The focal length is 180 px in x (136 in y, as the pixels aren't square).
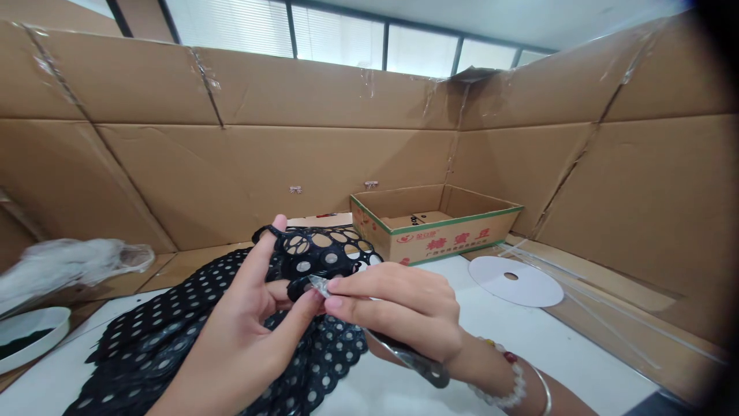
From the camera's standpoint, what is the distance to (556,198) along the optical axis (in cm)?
44.4

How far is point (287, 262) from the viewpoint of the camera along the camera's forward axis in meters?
0.140

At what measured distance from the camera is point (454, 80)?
1.783 feet

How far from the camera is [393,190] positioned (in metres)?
0.673

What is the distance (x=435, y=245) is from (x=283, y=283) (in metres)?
0.411

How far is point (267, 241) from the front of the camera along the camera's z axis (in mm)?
135

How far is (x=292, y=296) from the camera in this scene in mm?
135

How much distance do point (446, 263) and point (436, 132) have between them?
543 millimetres

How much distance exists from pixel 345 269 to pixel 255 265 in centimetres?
6.9

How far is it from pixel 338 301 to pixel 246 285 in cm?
6.0

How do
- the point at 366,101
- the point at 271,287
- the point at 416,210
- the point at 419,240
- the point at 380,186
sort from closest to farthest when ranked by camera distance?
the point at 271,287, the point at 419,240, the point at 366,101, the point at 380,186, the point at 416,210

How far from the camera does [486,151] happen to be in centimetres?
57.1

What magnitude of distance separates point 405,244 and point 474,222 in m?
0.197

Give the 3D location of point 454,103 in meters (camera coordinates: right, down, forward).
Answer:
(0.297, -0.430, 0.591)

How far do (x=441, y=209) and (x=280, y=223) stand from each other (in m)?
0.758

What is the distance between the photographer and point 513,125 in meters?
0.498

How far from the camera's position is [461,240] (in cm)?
48.9

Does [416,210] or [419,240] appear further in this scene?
[416,210]

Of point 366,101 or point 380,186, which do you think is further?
point 380,186

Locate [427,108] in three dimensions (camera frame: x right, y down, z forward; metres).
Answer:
(0.199, -0.389, 0.562)

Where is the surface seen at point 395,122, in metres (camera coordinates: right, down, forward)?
(0.101, -0.327, 0.552)

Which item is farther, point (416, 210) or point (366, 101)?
point (416, 210)

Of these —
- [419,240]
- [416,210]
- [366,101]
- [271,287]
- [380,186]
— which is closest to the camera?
[271,287]
